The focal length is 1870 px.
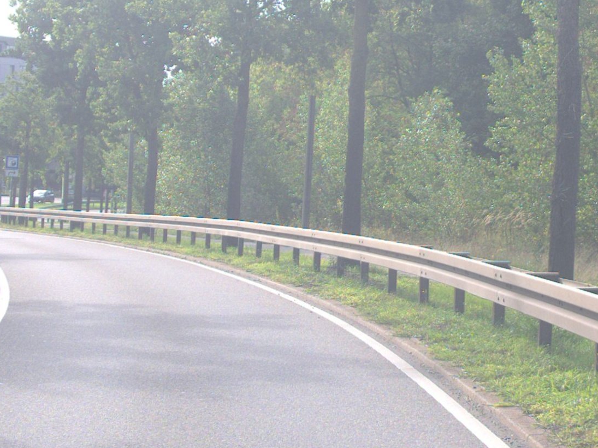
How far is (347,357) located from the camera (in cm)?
1591

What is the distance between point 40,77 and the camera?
63.7 metres

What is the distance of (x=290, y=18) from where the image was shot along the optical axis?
4104cm

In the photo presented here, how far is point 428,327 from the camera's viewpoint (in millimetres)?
17678

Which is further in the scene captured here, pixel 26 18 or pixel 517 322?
pixel 26 18

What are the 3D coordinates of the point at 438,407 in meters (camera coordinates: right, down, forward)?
(0.93, 1.22, 12.46)

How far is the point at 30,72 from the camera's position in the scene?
76.3m

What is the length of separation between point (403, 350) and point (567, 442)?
6.17 m

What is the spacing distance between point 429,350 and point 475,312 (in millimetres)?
3016

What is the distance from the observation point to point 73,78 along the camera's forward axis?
6405 centimetres

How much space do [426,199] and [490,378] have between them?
36637mm

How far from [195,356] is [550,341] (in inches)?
120

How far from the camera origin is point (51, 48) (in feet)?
212

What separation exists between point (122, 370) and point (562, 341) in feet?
11.6

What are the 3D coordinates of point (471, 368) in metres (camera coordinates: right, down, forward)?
(1.32, 1.10, 14.27)

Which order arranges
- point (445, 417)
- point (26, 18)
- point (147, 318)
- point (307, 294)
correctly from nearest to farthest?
point (445, 417), point (147, 318), point (307, 294), point (26, 18)

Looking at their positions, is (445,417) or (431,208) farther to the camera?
(431,208)

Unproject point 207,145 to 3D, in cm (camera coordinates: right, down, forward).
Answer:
(-342, -290, 7021)

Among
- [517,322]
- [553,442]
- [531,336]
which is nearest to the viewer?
[553,442]

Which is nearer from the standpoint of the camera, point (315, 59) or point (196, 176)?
point (315, 59)

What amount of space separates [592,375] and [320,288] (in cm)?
1129

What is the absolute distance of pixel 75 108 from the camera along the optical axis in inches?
2475

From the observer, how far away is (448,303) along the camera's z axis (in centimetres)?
2084
